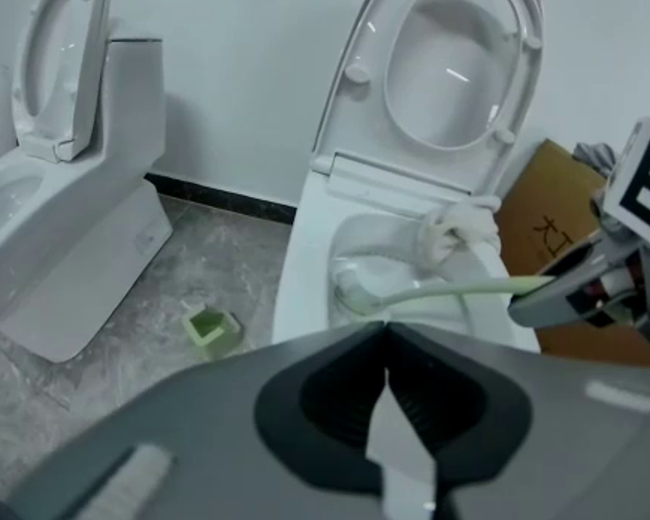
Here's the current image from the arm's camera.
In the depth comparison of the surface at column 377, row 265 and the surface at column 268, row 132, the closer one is the surface at column 377, row 265.
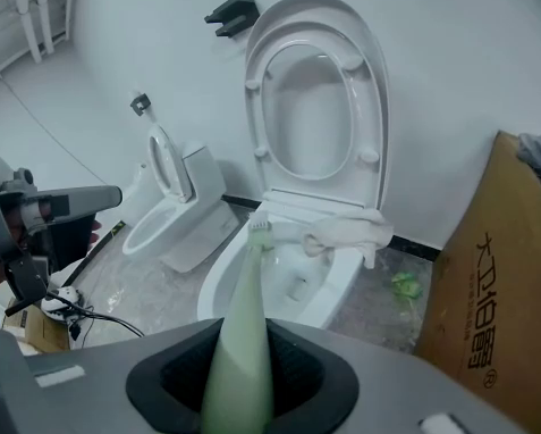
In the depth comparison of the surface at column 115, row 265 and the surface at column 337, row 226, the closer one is the surface at column 337, row 226.
